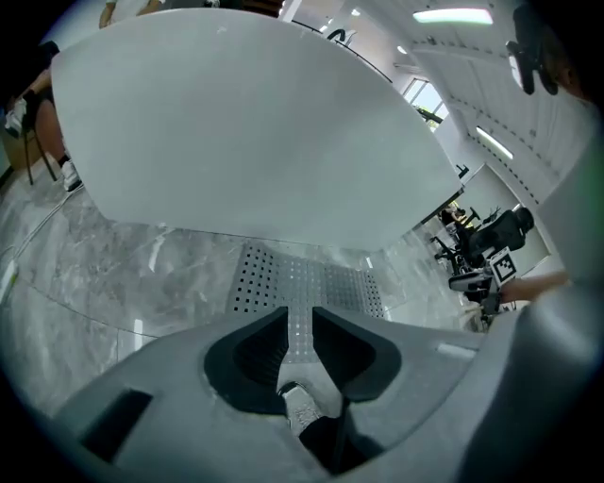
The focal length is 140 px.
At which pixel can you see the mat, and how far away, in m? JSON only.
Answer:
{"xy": [273, 279], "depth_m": 0.463}

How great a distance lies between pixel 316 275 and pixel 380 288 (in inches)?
14.98

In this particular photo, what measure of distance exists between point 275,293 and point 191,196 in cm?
38.5

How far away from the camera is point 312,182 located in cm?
36.4

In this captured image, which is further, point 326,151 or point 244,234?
point 244,234

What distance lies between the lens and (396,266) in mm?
820

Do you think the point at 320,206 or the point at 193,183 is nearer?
the point at 193,183

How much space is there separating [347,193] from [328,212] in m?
0.094

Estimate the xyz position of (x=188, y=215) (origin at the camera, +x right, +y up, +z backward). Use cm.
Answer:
(-35.8, 7.1, -37.8)

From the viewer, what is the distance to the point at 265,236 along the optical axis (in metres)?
0.534

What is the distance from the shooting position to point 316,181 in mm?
363

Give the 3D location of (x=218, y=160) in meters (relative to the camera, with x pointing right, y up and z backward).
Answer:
(-0.184, 0.171, -0.266)

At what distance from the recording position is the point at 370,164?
329mm

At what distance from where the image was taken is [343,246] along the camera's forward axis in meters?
0.698

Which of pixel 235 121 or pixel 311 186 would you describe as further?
pixel 311 186

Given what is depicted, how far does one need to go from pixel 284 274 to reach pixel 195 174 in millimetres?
400

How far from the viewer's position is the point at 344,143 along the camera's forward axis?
10.96 inches

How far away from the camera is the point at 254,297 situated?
0.407m
